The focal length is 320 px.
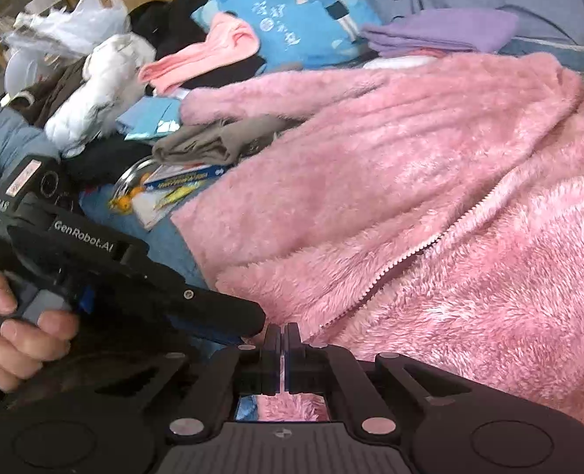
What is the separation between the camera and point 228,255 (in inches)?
10.07

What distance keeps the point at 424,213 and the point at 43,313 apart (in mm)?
248

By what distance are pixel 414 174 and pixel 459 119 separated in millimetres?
98

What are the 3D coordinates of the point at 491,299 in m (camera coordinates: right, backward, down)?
(0.108, -0.148, 0.032)

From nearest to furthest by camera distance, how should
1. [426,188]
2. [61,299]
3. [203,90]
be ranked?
[61,299], [426,188], [203,90]

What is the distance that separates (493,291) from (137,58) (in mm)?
1005

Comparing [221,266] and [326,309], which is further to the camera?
[221,266]

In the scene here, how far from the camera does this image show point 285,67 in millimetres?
580

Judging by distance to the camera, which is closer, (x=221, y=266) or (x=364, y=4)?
(x=221, y=266)

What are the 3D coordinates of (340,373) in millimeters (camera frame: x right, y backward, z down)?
(13, -80, 36)

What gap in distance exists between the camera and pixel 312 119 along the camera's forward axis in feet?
1.16

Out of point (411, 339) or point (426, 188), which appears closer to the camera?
point (411, 339)

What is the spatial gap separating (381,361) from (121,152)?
2.397 ft

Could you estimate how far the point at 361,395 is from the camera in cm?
6.6

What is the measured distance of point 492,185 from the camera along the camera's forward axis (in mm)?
206

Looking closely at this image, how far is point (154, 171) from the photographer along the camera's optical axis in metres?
0.55

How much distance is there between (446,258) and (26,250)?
9.30 inches

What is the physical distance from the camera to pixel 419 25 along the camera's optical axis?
43.9 cm

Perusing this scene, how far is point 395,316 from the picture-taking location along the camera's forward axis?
170 millimetres

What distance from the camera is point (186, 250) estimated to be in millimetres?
339

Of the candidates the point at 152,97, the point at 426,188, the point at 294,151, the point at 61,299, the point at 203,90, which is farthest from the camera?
the point at 152,97

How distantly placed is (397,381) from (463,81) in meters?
0.38

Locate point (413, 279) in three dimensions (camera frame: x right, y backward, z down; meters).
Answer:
(0.071, -0.180, 0.025)
